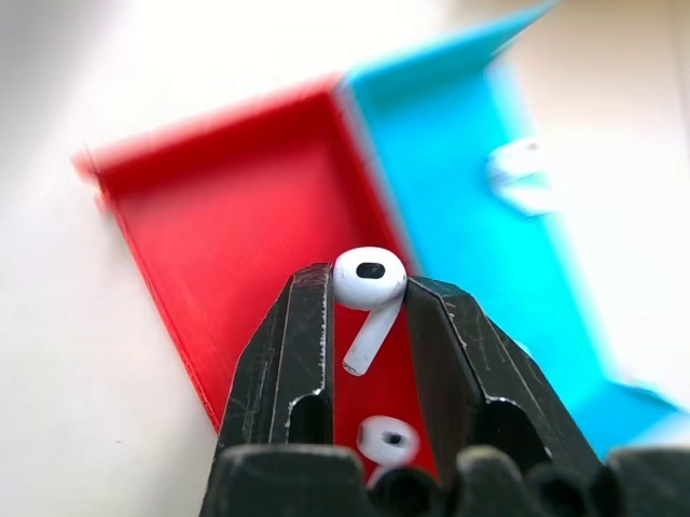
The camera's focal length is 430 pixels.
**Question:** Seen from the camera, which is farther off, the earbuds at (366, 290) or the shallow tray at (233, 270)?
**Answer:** shallow tray

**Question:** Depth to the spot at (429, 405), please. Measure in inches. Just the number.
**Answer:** 3

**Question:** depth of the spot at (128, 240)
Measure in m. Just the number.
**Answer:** 0.13

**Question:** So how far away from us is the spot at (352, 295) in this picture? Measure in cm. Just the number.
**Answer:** 10

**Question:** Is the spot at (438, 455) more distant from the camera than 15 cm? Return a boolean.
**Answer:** False

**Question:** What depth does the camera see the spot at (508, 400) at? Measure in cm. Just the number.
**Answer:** 6

